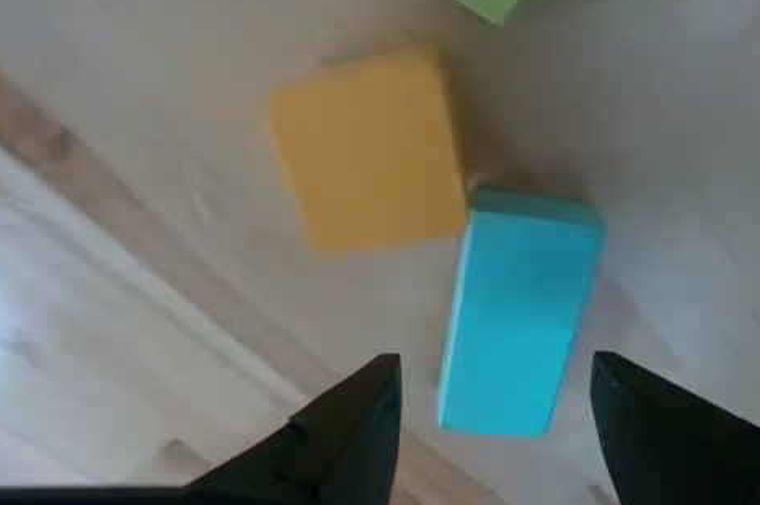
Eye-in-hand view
Which is more close to camera, the teal block located at (517, 318) or the orange block located at (372, 145)?
the orange block
